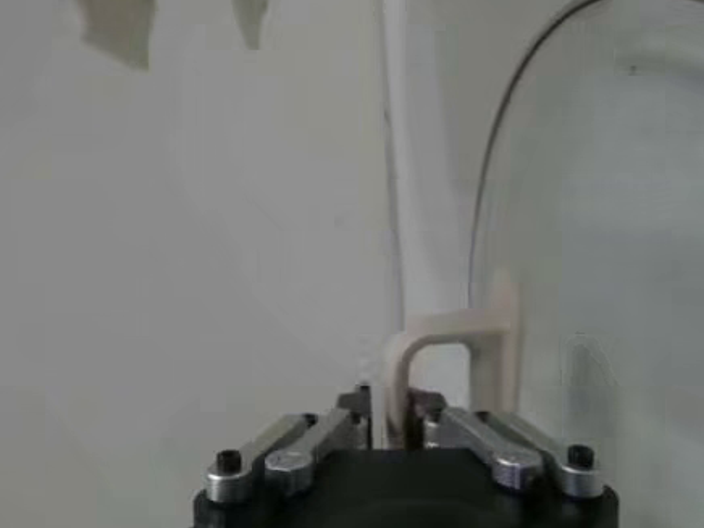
Tell me the distance between the camera and point [659, 41]. In millimetres, please.
162
Tell me the distance between the camera and point [141, 414]. In millimetres, please.
609
Tell me the distance between the camera and point [239, 112]. In millimetres, please.
563
Tell me the distance between the camera and point [131, 309]. In millimetres, please.
586
Tell me the distance between the camera and point [699, 230]. In millimetres, please.
154
Tell me the distance between the camera and point [636, 71]. In millimetres, please.
174
